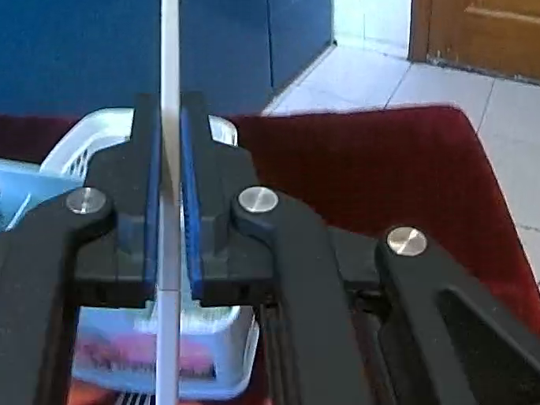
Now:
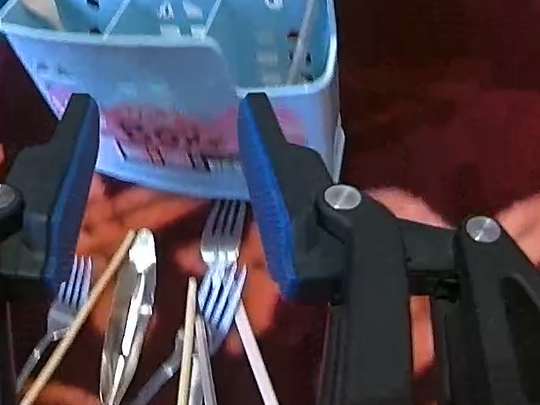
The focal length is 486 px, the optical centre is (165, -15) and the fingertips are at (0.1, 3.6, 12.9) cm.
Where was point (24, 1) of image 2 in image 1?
out of view
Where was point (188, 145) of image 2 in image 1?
[89, 349]
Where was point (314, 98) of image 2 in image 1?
[221, 336]
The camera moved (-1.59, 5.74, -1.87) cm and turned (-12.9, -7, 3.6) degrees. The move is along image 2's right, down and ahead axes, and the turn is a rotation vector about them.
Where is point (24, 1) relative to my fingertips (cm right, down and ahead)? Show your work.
Same point in image 1: out of view, so can't triangulate
Depth ≈ 30.4 cm
Right of the camera ≈ -9.1 cm
Down from the camera ≈ 1.0 cm
Offset = (right, down, depth) − fingertips = (-9.1, 1.0, 30.4) − (0.1, 3.6, 12.9) = (-9.2, -2.6, 17.5) cm
Would closing now pinch that exact spot? no
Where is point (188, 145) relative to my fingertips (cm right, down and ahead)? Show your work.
Same point in image 1: (89, 349)
Lens distortion: too large to triangulate
Depth ≈ 27.3 cm
Right of the camera ≈ 1.4 cm
Down from the camera ≈ 9.4 cm
Offset = (right, down, depth) − fingertips = (1.4, 9.4, 27.3) − (0.1, 3.6, 12.9) = (1.3, 5.8, 14.4) cm
Would closing now pinch that exact spot? no
